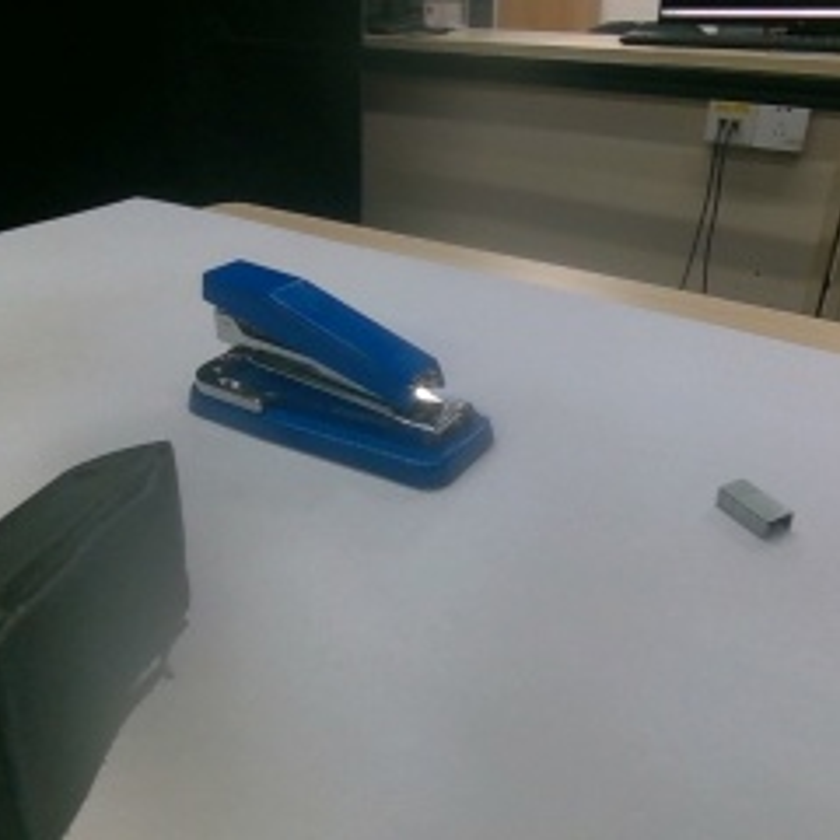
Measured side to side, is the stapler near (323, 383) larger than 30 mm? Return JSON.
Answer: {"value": true}
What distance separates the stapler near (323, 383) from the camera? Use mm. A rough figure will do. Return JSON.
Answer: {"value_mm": 311}
